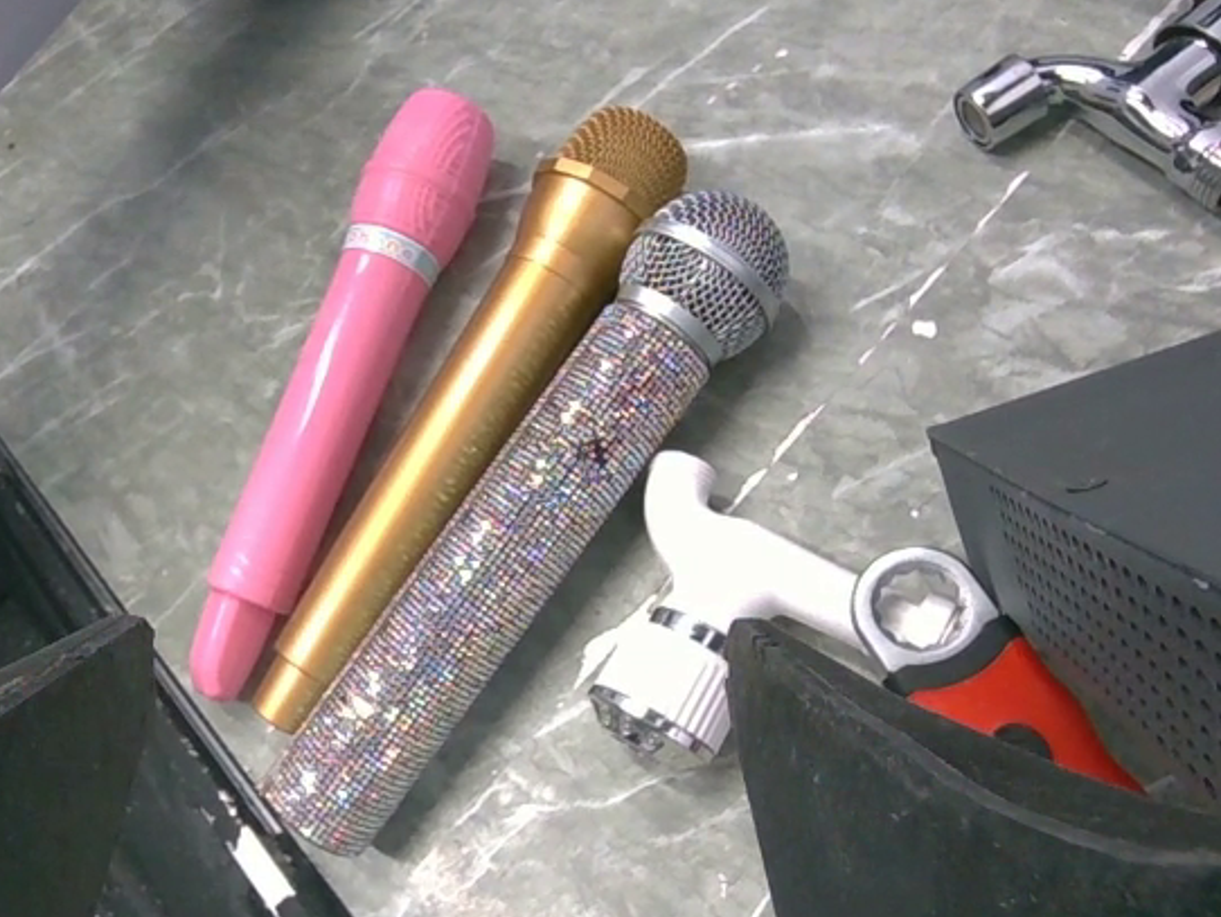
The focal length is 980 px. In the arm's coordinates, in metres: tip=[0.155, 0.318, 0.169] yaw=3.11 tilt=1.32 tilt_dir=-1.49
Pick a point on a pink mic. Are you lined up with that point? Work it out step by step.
Pink mic: at (411, 210)
Where the gripper would land if lowered straight down: (681, 787)
Offset right in the image ≈ -0.069 m
Offset up in the image ≈ 0.199 m
Image right, in the arm's axes = (cos(yaw), sin(yaw)) = (cos(3.11), sin(3.11)) = (-1.000, 0.032)
Image up, in the arm's axes = (-sin(yaw), cos(yaw)) = (-0.032, -1.000)
Move = offset right × image right + offset up × image up = -0.069 × (-1.000, 0.032) + 0.199 × (-0.032, -1.000) = (0.063, -0.201) m
New position = tip + move = (0.155, 0.318) + (0.063, -0.201) = (0.218, 0.117) m
Distance to move = √(0.063² + (-0.201)²) = 0.211 m
Lined up (within 0.02 m)? 0.211 ≥ 0.02, so no
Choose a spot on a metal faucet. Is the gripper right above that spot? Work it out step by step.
Metal faucet: at (1141, 102)
Where the gripper would land if lowered straight down: (681, 787)
Offset right in the image ≈ 0.153 m
Offset up in the image ≈ 0.177 m
Image right, in the arm's axes = (cos(yaw), sin(yaw)) = (cos(3.11), sin(3.11)) = (-1.000, 0.032)
Image up, in the arm's axes = (-sin(yaw), cos(yaw)) = (-0.032, -1.000)
Move = offset right × image right + offset up × image up = 0.153 × (-1.000, 0.032) + 0.177 × (-0.032, -1.000) = (-0.159, -0.172) m
New position = tip + move = (0.155, 0.318) + (-0.159, -0.172) = (-0.004, 0.146) m
Distance to move = √((-0.159)² + (-0.172)²) = 0.234 m
Lined up (within 0.02 m)? 0.234 ≥ 0.02, so no
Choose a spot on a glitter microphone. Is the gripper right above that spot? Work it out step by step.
Glitter microphone: at (703, 271)
Where the gripper would land if lowered straight down: (681, 787)
Offset right in the image ≈ 0.031 m
Offset up in the image ≈ 0.137 m
Image right, in the arm's axes = (cos(yaw), sin(yaw)) = (cos(3.11), sin(3.11)) = (-1.000, 0.032)
Image up, in the arm's axes = (-sin(yaw), cos(yaw)) = (-0.032, -1.000)
Move = offset right × image right + offset up × image up = 0.031 × (-1.000, 0.032) + 0.137 × (-0.032, -1.000) = (-0.035, -0.136) m
New position = tip + move = (0.155, 0.318) + (-0.035, -0.136) = (0.120, 0.182) m
Distance to move = √((-0.035)² + (-0.136)²) = 0.140 m
Lined up (within 0.02 m)? 0.140 ≥ 0.02, so no
